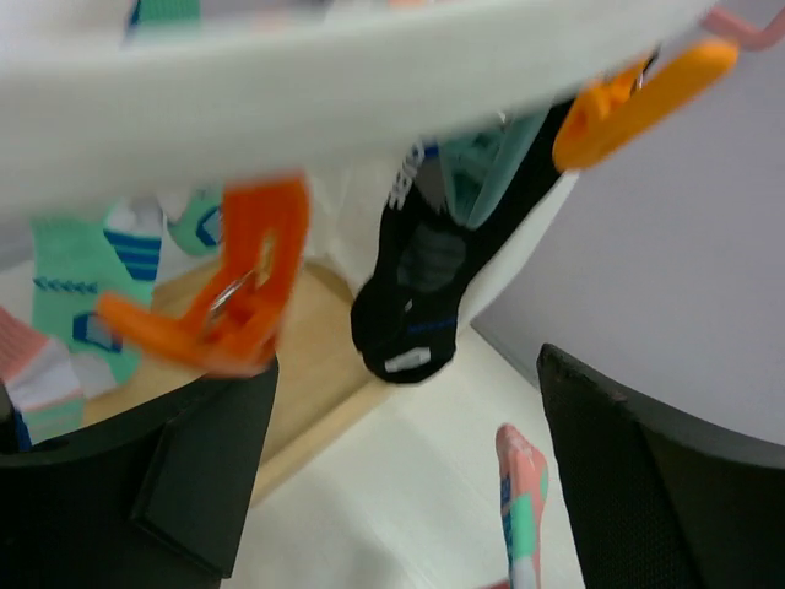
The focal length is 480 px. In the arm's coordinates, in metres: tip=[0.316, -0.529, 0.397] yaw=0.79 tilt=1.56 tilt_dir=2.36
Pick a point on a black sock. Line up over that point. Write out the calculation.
Black sock: at (405, 309)
Going straight down, the gripper lands at: (295, 569)
Gap right in the picture: about 0.038 m
Gap up in the picture: about 0.129 m
Picture right, in the arm's axes = (cos(yaw), sin(yaw)) = (cos(0.79), sin(0.79)) = (0.704, 0.710)
Picture up, in the arm's axes = (-sin(yaw), cos(yaw)) = (-0.710, 0.704)
Move = gap right * picture right + gap up * picture up = 0.038 * (0.704, 0.710) + 0.129 * (-0.710, 0.704) = (-0.065, 0.118) m
New position = tip + move = (0.316, -0.529) + (-0.065, 0.118) = (0.251, -0.411) m
Distance to move = sqrt((-0.065)^2 + 0.118^2) = 0.135 m
Lined up before the move (within 0.02 m)? 0.135 >= 0.02, so no
